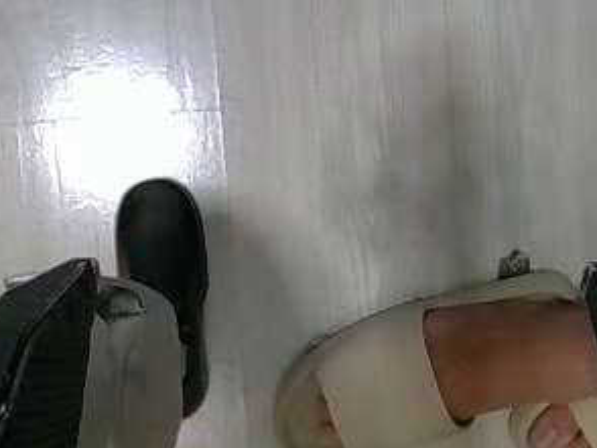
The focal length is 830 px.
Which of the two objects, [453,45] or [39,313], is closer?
[39,313]

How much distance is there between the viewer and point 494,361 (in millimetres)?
626

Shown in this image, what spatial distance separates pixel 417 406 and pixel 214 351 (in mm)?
166

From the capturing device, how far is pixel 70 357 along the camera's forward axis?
10.1cm

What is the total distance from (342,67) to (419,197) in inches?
4.86

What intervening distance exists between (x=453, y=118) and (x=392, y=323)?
173 mm

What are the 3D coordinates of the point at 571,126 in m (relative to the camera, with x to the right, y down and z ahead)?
(0.225, -0.081, 0.682)

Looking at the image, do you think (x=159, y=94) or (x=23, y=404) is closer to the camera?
(x=23, y=404)

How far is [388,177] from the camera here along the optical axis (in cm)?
67.4

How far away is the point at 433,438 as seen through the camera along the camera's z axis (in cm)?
66.2

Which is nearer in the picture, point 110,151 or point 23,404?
point 23,404

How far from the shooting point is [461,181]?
2.221ft

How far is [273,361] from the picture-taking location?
67.7cm

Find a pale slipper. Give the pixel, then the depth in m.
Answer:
[409,371], 0.640 m

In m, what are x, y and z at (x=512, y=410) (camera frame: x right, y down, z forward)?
(0.178, 0.155, 0.700)

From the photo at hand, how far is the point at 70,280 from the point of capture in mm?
104

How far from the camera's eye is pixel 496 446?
709mm

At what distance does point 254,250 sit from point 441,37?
0.230 metres
